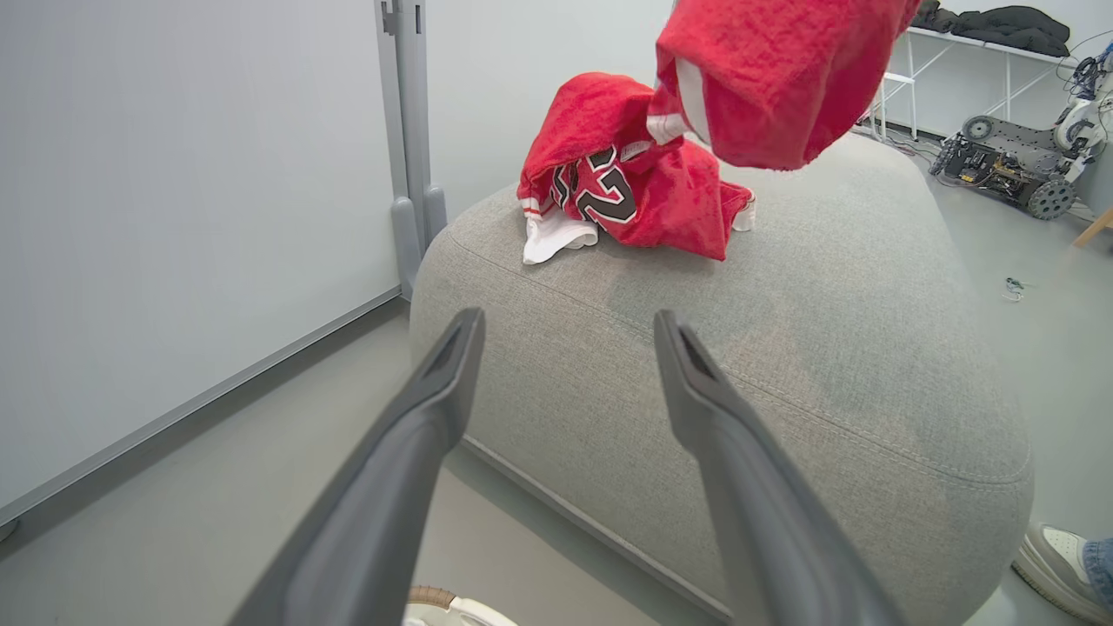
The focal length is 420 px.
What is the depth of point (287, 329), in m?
0.585
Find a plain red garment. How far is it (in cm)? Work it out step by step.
Pixel: (628, 183)
Endpoints: (537, 136), (751, 194)
Size in pixels = sqrt((751 - 537)**2 + (194 - 136)**2) = 222 px
True size ~ 19.5 cm
Depth = focal length * true size / size in pixels = 420 * 19.5 / 222 = 36.9 cm
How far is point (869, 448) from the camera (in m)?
0.273
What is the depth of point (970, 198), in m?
1.960
